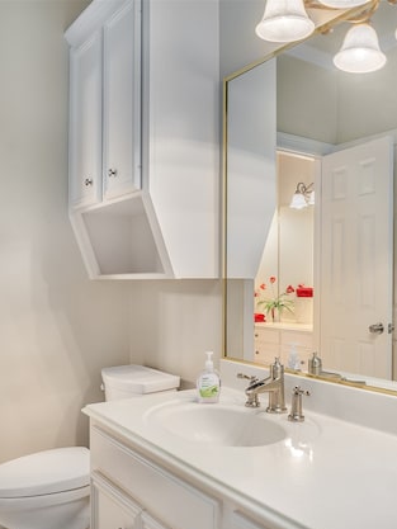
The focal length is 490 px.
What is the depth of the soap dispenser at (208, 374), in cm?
164.6
